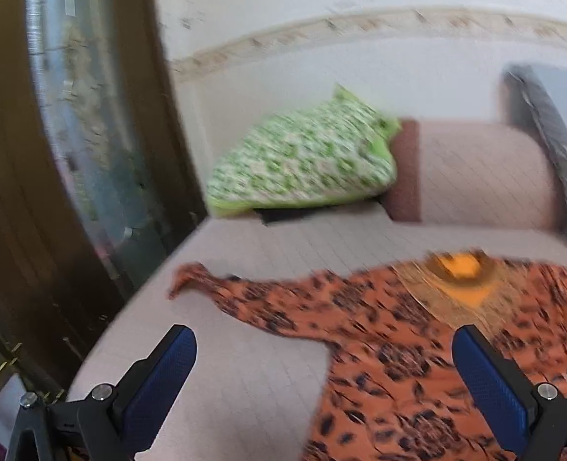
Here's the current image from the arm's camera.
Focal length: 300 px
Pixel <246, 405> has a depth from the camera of 0.375 m.
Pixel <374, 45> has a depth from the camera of 0.802 m.
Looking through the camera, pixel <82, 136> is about 0.793 m away.
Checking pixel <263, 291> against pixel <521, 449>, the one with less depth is pixel <521, 449>.
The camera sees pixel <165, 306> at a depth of 0.613 m.
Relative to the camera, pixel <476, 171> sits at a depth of 0.615 m.
